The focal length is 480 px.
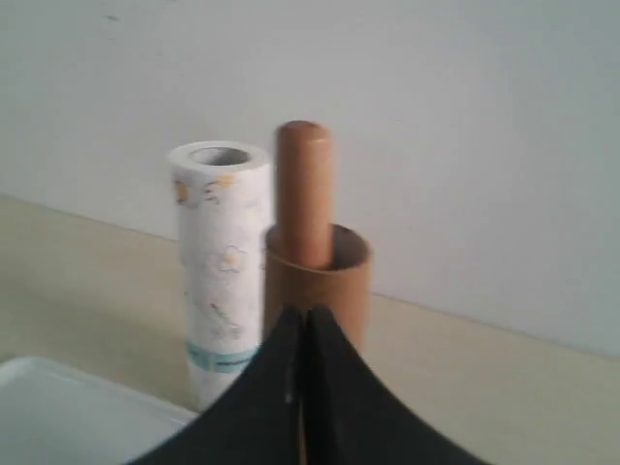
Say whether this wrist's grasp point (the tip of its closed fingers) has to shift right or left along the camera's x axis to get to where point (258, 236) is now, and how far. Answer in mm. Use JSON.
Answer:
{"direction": "left", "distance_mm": 40}

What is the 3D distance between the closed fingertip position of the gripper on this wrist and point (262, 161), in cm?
27.2

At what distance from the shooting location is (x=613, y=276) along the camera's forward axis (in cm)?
53.4

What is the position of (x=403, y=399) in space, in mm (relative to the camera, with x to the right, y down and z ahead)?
(97, 191, 489)

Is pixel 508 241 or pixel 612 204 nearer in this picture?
pixel 612 204

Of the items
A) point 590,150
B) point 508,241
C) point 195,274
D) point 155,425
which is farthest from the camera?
point 508,241

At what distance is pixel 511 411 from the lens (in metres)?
0.49

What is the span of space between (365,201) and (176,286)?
275 mm

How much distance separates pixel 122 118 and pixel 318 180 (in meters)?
0.58

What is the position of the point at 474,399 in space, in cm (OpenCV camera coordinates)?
(17.1, 19.4, 49.6)

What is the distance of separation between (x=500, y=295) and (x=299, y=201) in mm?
480

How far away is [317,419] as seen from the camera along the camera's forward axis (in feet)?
0.28

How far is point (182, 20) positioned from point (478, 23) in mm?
349

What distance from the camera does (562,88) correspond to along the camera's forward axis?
0.48 m

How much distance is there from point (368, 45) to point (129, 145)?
38.6cm

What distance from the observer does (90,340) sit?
0.53 meters

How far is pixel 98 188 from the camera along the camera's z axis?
765 mm

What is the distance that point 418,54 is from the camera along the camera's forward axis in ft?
1.70

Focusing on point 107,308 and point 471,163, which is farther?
point 107,308

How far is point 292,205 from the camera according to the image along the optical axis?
7.60 inches

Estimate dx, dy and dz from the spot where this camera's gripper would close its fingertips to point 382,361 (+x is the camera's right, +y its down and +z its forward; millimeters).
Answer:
(83, 136, 416)

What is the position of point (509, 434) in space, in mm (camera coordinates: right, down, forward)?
(191, 212, 459)

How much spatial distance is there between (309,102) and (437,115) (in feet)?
0.50

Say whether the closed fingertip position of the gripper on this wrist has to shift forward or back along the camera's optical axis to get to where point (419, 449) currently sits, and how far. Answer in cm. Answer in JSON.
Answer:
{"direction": "back", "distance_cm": 5.8}

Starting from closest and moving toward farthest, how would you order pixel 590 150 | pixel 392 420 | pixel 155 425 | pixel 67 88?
pixel 392 420 < pixel 155 425 < pixel 590 150 < pixel 67 88

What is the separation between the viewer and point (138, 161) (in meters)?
0.71

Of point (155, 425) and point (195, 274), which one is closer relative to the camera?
point (195, 274)
